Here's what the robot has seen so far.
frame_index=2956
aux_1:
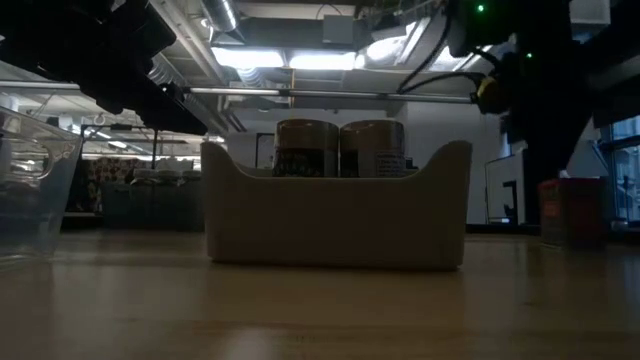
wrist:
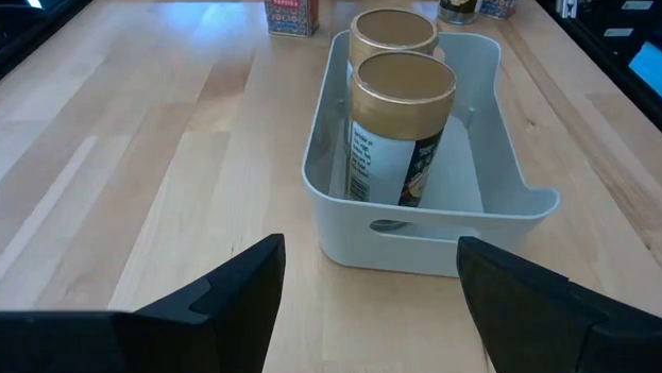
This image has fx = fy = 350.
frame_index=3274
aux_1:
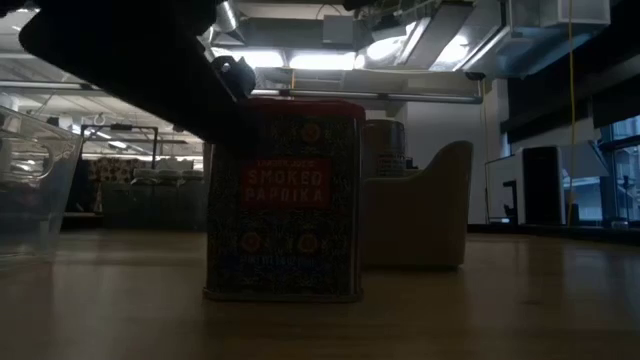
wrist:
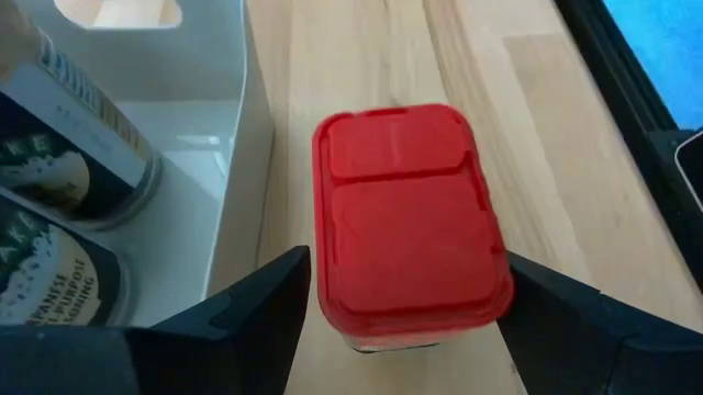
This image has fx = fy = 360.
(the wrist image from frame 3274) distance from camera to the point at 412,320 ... 7.3cm
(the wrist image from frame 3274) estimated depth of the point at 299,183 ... 19.2cm
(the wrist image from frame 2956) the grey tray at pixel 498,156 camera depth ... 25.1cm
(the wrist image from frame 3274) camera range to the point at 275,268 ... 8.8cm
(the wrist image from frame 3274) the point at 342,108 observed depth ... 21.4cm
